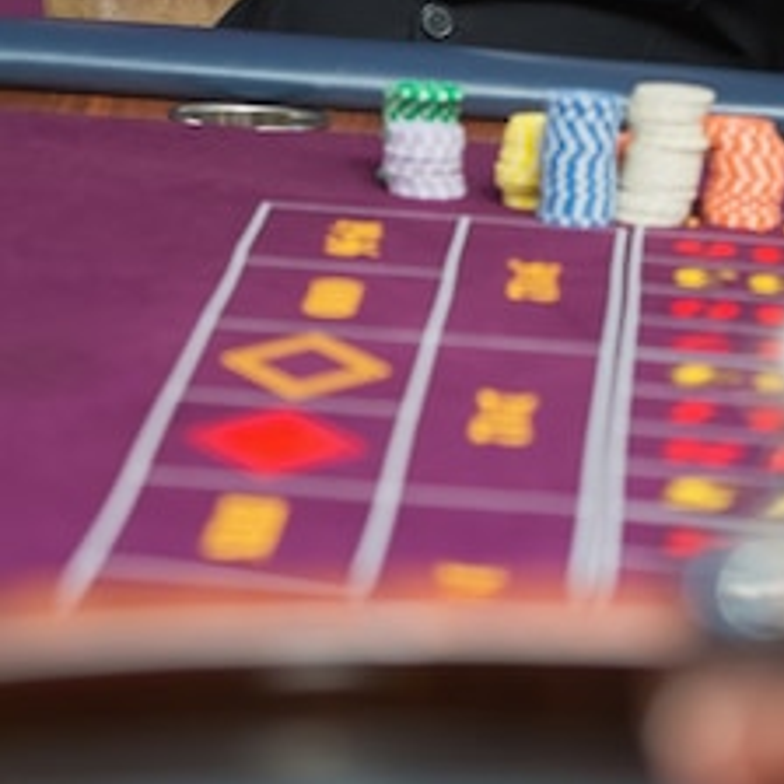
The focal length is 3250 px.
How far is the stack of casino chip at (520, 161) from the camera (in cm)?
178.3
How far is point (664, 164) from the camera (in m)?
1.77
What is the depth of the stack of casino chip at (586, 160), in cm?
173.7
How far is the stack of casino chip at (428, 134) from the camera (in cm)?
177.8
